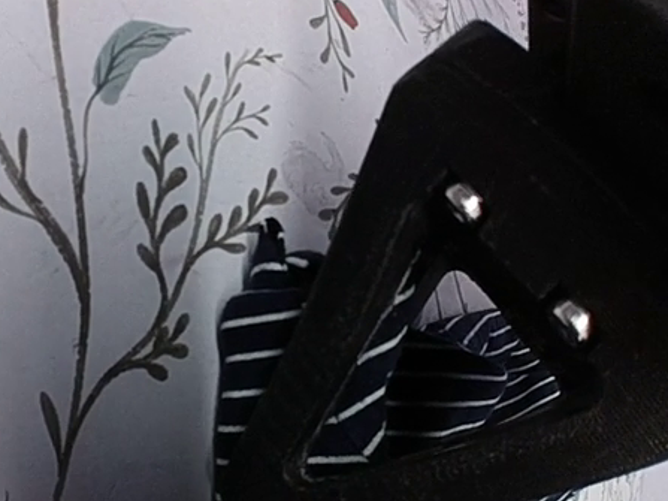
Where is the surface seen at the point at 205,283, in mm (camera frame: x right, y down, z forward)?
(-25, 6, 98)

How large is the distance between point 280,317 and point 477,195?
0.045m

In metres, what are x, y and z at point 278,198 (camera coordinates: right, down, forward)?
(-0.013, -0.012, 0.116)

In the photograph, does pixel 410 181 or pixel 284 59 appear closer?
pixel 410 181

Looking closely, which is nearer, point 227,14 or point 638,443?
point 638,443

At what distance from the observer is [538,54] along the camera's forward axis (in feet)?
0.228

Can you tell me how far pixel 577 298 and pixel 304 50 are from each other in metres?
0.101

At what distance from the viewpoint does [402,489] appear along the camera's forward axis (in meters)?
0.066

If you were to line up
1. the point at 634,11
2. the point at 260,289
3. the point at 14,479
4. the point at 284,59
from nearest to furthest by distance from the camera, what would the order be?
the point at 634,11 < the point at 14,479 < the point at 260,289 < the point at 284,59

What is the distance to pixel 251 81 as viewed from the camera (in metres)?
0.114

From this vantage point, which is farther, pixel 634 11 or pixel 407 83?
pixel 407 83

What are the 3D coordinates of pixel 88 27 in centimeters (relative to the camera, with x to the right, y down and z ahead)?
(-4.6, -4.4, 8.4)

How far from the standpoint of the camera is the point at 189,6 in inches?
4.06

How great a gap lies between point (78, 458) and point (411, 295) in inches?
2.56

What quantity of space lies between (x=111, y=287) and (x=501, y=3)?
279 millimetres

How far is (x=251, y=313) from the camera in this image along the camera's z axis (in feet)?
0.316

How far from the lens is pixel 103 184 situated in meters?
0.084

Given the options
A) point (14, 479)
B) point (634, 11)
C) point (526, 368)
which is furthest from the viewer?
point (526, 368)

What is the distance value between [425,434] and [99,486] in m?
0.070

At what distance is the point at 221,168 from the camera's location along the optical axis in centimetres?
10.5

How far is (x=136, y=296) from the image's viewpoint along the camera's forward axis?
3.40 inches

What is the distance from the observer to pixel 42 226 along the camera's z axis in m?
0.075

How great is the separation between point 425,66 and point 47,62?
0.065 m
